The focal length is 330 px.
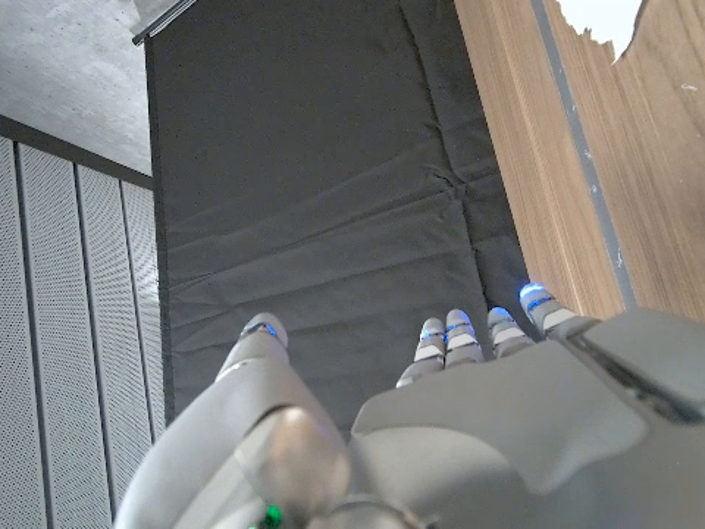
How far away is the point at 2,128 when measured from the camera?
4.326 feet

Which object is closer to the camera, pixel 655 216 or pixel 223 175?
pixel 655 216

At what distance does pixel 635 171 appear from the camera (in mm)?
182

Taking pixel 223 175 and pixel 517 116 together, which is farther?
pixel 223 175

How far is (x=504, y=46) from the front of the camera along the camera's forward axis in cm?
35.9

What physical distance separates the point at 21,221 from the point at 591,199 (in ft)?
5.728

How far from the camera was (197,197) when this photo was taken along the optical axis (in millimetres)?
891

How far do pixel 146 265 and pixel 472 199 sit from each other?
5.440ft

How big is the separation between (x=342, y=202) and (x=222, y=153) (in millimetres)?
380

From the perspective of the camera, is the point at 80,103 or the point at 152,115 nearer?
the point at 152,115

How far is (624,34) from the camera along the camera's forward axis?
0.549 feet

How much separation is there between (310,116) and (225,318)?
482 mm

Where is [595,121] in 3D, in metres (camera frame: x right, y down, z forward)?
(0.163, -0.088, 0.212)

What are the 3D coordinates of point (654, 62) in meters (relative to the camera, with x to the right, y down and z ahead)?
(0.146, -0.090, 0.152)

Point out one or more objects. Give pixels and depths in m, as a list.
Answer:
- paper towel (604, 22): 0.182 m
- dark curtain (328, 191): 0.738 m

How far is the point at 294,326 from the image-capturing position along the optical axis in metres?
0.733

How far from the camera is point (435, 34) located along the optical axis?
26.34 inches

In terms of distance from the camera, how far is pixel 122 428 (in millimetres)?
1378
